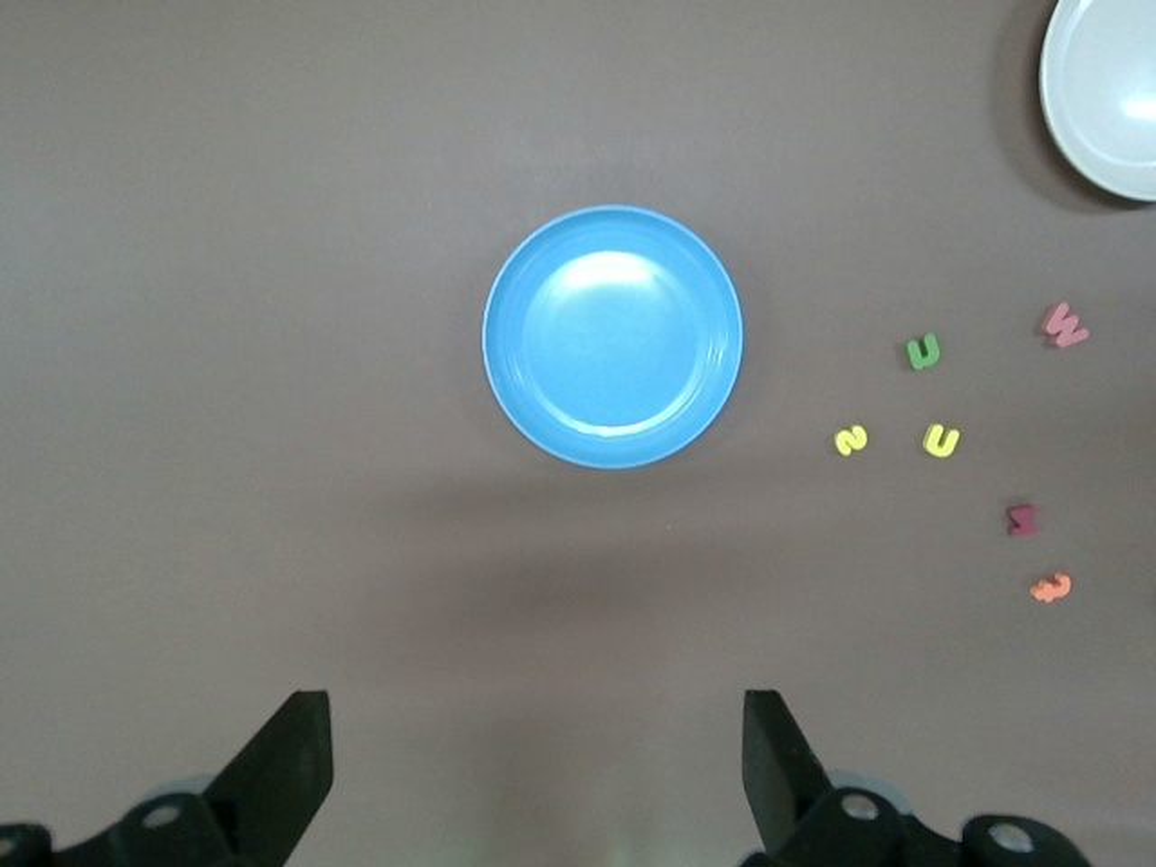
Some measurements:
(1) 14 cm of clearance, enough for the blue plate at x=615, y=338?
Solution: No
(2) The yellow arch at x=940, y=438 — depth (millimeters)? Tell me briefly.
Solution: The depth of the yellow arch at x=940, y=438 is 568 mm.
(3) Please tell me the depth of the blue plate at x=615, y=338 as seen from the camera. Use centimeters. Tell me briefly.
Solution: The blue plate at x=615, y=338 appears at a camera distance of 54.9 cm.
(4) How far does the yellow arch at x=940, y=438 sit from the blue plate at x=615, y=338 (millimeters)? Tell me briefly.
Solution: Straight-line distance, the blue plate at x=615, y=338 to the yellow arch at x=940, y=438: 278 mm.
